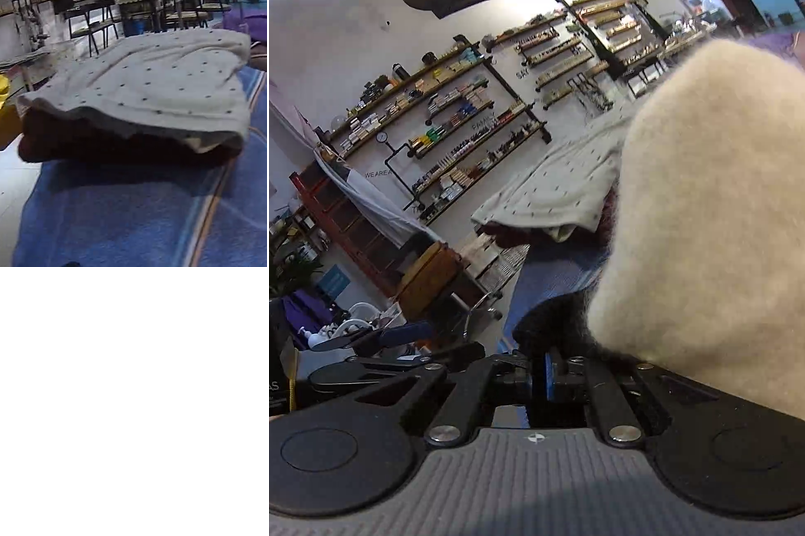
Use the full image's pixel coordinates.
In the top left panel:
Between the grey dotted cloth at pixel 160,86 and the blue striped towel at pixel 142,229, the distance is 14.2 centimeters.
From the look of it, the grey dotted cloth at pixel 160,86 is 33.5 centimeters from the camera.
The direct distance between the purple cloth at pixel 262,26 and the spot at 199,17 works out to 274.9 centimeters.
Of the blue striped towel at pixel 142,229 and the purple cloth at pixel 262,26, the lower depth value goes to the blue striped towel.
The spot at 197,40 is at a depth of 44.6 centimeters.
